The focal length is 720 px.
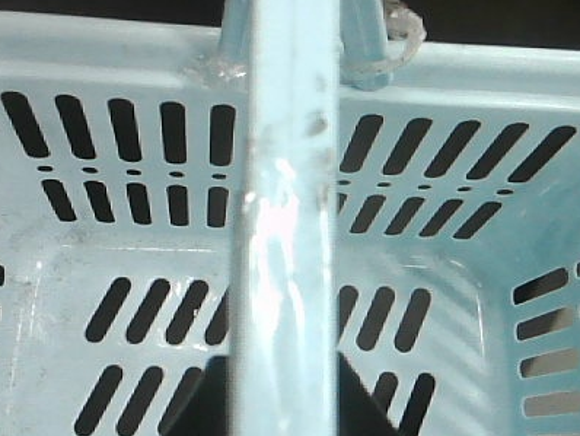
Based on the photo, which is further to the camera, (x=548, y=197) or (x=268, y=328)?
(x=548, y=197)

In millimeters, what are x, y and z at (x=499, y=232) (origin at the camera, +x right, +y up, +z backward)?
(89, -6, -309)

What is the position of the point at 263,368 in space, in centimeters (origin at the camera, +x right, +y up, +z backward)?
(-0.3, -1.9, -8.8)

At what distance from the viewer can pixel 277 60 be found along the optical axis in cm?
10.7

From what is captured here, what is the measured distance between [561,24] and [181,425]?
67.2 cm

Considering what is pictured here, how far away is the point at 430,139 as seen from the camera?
0.793ft

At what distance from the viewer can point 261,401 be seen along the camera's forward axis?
8.6 centimetres

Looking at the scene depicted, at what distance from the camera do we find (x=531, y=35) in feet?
2.177

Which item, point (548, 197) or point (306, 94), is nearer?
point (306, 94)

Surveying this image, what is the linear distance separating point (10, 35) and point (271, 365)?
156mm

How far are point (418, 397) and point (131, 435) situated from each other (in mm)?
128

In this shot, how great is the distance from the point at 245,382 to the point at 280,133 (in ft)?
0.116

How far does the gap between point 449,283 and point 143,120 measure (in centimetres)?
17.5

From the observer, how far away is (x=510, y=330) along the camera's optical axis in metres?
0.324

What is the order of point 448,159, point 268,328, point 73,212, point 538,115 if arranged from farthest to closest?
1. point 73,212
2. point 448,159
3. point 538,115
4. point 268,328

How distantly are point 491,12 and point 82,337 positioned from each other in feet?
1.623

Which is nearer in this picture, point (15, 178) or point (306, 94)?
point (306, 94)

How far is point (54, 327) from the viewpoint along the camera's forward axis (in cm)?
31.4

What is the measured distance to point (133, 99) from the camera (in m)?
0.223

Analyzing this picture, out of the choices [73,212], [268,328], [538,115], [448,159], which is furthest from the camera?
[73,212]

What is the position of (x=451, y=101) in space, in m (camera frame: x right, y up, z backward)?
(0.049, 0.035, -0.220)

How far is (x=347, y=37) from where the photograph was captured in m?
0.181

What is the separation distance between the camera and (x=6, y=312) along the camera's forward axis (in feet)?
0.998
